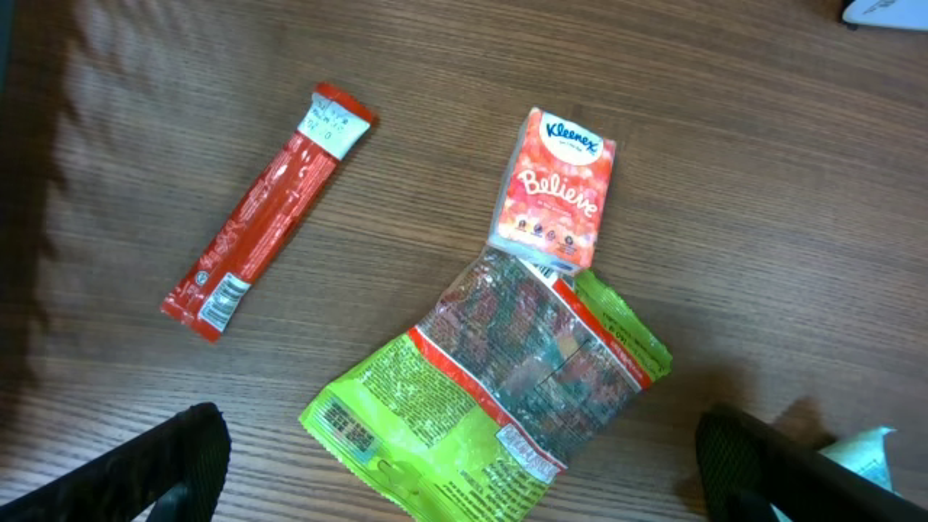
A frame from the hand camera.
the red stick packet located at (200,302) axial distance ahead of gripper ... 14 centimeters
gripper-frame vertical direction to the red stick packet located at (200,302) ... down
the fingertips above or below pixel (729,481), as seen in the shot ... above
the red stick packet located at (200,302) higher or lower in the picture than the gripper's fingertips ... higher
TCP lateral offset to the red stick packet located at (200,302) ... left: 14 centimeters
